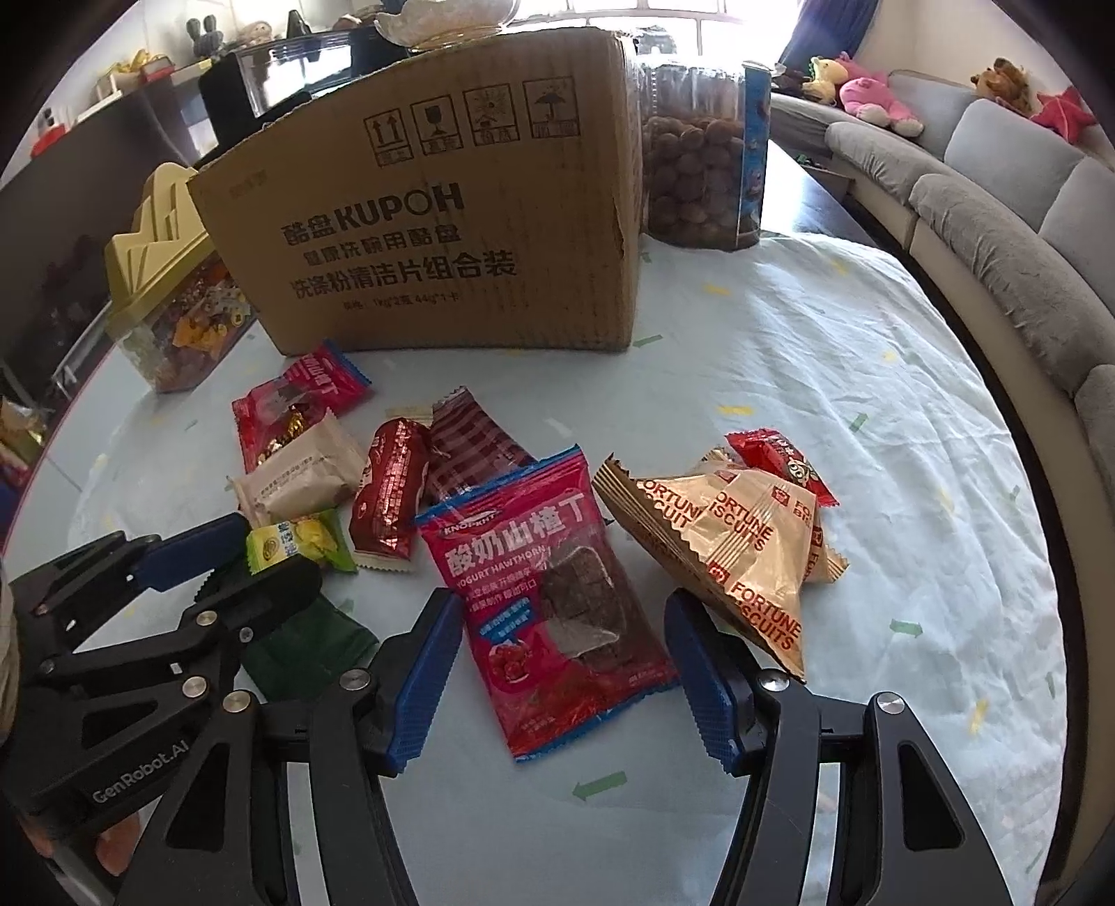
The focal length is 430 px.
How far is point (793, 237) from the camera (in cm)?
24.9
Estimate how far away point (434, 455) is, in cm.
16.3
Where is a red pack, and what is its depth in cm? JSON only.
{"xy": [566, 649], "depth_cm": 11.2}
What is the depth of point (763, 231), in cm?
26.6
